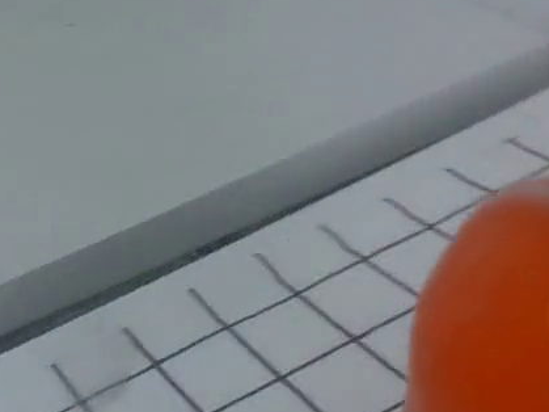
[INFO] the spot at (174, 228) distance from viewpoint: 68.8 centimeters.
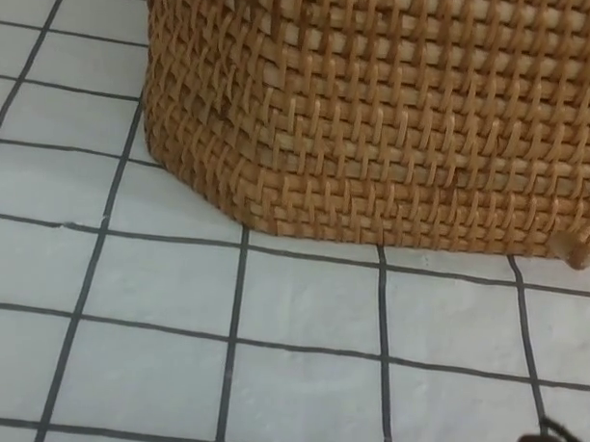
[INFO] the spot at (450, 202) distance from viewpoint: 29.6 centimeters.
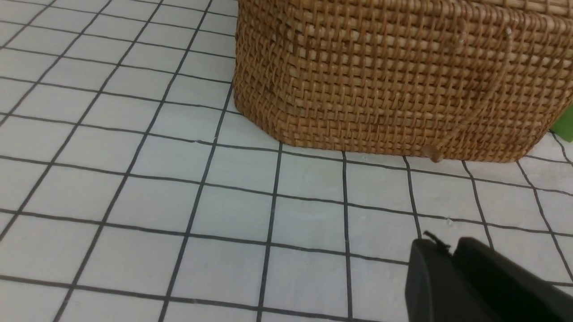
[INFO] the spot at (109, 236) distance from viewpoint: 22.8 centimeters.
